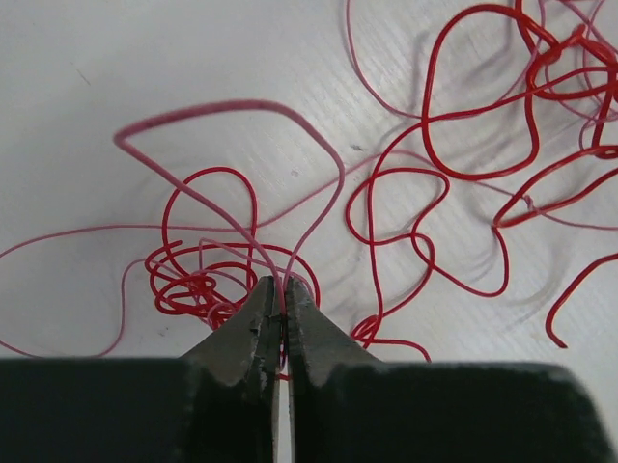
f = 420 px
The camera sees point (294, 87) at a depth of 17.4 centimetres.
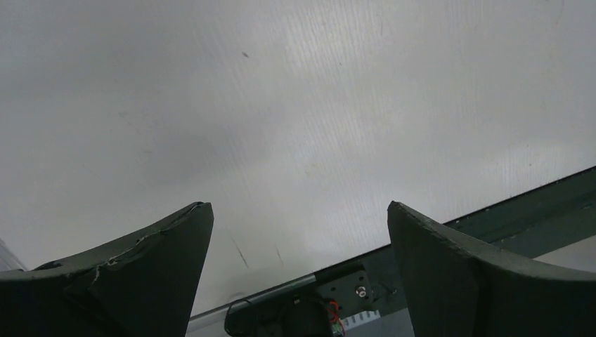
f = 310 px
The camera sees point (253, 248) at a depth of 36.0 centimetres.
